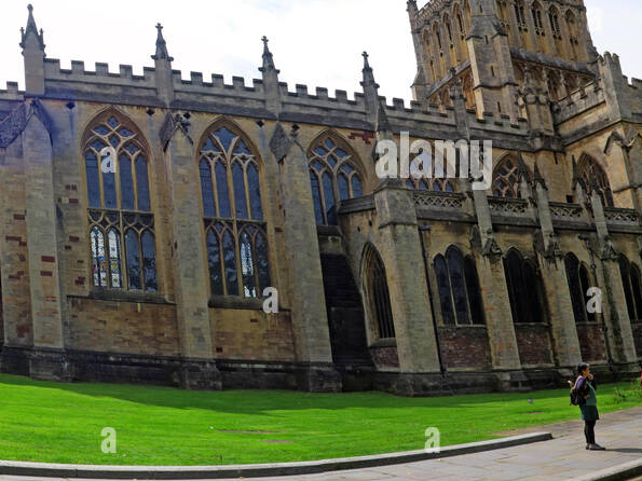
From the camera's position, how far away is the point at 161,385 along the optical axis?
27.6 m

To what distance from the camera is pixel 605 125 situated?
37497 mm

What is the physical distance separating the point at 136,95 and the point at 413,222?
458 inches

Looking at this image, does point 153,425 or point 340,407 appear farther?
point 340,407

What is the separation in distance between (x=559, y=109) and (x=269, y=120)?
17495 millimetres

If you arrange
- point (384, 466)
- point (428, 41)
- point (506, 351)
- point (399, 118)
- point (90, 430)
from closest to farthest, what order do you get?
point (384, 466), point (90, 430), point (506, 351), point (399, 118), point (428, 41)

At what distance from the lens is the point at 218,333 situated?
29249 millimetres

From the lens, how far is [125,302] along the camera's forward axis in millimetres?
28564

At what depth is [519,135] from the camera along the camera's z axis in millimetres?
38999

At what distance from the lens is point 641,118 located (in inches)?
1487

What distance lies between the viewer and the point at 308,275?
97.0 feet

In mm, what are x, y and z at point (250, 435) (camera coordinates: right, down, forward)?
(-1373, 3983, 16522)

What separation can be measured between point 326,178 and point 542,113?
13799 millimetres

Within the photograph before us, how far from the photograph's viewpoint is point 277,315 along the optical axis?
30.3 m

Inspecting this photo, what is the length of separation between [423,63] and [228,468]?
49.5 m

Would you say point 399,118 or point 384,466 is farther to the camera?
point 399,118

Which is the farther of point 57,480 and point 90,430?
point 90,430

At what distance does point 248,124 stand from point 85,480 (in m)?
22.8

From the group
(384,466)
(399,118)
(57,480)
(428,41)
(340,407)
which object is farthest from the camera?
(428,41)

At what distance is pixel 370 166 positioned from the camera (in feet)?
112

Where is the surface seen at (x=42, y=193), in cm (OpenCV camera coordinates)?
(-916, -161, 2767)

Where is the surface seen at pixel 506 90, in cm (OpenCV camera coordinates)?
(1178, -956, 4800)

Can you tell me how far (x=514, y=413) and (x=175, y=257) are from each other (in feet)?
46.6
